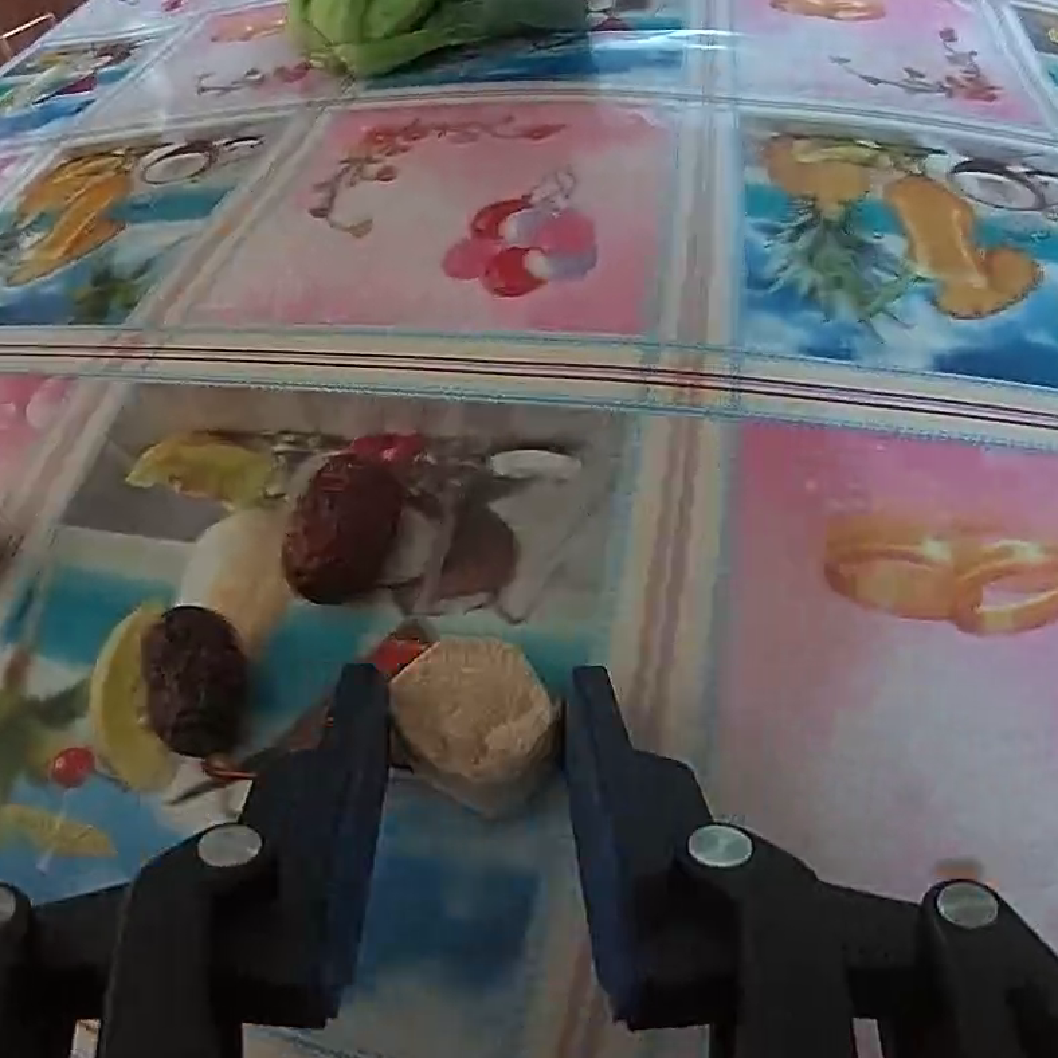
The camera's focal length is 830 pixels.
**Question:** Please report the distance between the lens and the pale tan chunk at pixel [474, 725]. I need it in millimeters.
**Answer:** 112 millimeters

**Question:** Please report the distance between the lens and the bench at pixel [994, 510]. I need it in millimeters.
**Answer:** 138 millimeters

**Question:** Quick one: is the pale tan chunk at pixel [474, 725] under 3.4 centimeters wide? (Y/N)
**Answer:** Y

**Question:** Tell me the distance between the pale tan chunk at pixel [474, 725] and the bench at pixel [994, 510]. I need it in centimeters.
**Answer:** 10.8 centimeters

